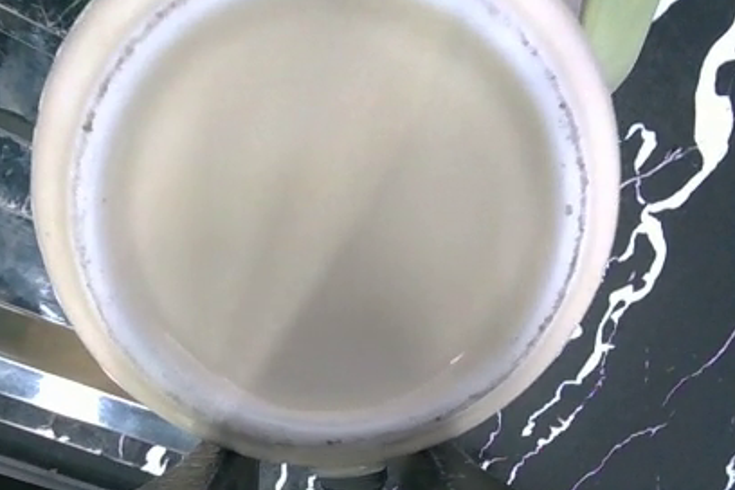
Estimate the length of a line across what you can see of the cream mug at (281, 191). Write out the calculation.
Real size ≈ 7.7 cm
Opposite edges: (51, 278), (599, 73)
Size in pixels = √((599 − 51)² + (278 − 73)²) = 585 px
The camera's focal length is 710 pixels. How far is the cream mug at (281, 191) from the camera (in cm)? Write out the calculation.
Depth = focal length × real size / size in pixels = 710 × 7.7 / 585 = 9.3 cm
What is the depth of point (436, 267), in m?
0.10
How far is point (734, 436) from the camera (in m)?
0.26
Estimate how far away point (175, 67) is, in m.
0.09
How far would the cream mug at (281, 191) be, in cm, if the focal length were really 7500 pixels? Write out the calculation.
Depth = focal length × real size / size in pixels = 7500 × 7.7 / 585 = 98.7 cm
